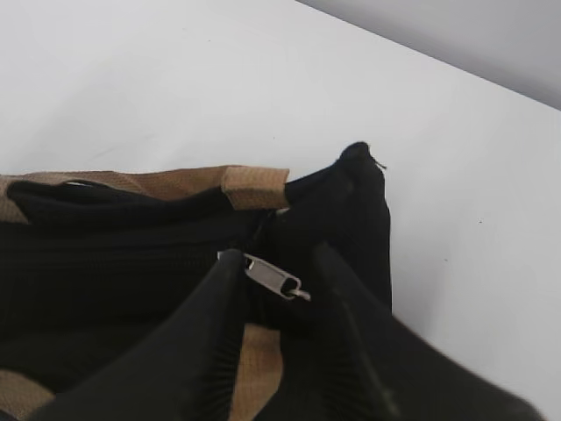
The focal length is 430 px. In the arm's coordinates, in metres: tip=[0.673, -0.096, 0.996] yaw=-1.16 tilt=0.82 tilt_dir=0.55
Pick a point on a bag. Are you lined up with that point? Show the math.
Bag: at (168, 338)
Spot straight below the gripper: (316, 333)
Offset right in the picture ≈ -0.015 m
Offset up in the picture ≈ -0.016 m
Picture right, in the arm's axes = (cos(yaw), sin(yaw)) = (cos(-1.16), sin(-1.16)) = (0.399, -0.917)
Picture up, in the arm's axes = (-sin(yaw), cos(yaw)) = (0.917, 0.399)
Move = offset right × picture right + offset up × picture up = -0.015 × (0.399, -0.917) + (-0.016) × (0.917, 0.399) = (-0.021, 0.007) m
New position = tip + move = (0.673, -0.096) + (-0.021, 0.007) = (0.652, -0.089) m
Length of the move = √((-0.021)² + 0.007²) = 0.022 m
Lined up (within 0.02 m)? 0.022 ≥ 0.02, so no
